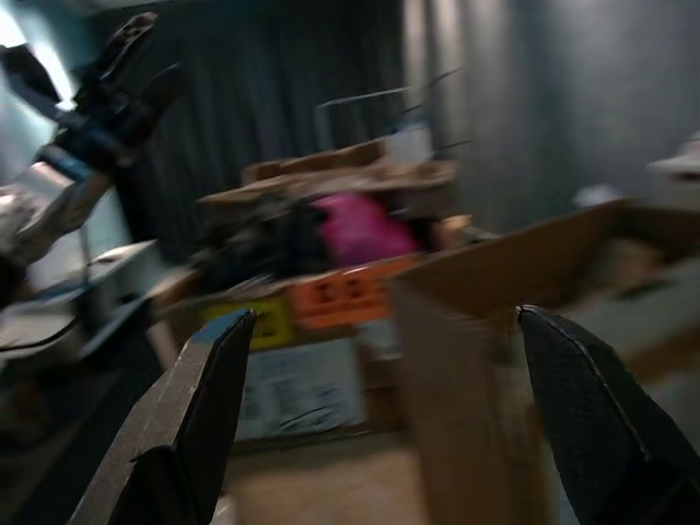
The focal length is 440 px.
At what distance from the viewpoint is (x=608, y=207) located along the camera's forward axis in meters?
0.352

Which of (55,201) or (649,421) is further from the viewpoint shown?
(55,201)

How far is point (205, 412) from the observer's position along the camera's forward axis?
0.073 m

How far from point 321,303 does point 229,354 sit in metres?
0.358

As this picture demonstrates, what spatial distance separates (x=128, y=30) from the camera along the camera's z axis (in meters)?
0.480

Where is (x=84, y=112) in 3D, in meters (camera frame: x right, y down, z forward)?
(-0.278, -0.153, 0.458)

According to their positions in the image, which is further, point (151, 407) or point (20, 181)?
point (20, 181)

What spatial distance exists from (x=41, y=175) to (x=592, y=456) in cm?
51.6

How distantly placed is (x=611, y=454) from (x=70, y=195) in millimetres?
507

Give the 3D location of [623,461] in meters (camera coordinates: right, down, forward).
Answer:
(0.041, 0.030, 0.066)

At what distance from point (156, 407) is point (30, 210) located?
456 millimetres

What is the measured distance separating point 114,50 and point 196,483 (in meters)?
0.535

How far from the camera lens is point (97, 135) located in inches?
18.05

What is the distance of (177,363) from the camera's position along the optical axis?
0.252ft

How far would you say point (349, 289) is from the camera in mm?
443

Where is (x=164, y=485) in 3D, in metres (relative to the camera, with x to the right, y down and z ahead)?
(-0.028, 0.033, 0.065)

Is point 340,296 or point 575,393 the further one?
point 340,296

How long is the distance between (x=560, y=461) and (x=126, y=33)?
0.563 m

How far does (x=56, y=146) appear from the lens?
17.74 inches

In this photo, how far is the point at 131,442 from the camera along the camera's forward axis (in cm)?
6.3

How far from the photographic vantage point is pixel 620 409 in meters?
0.070
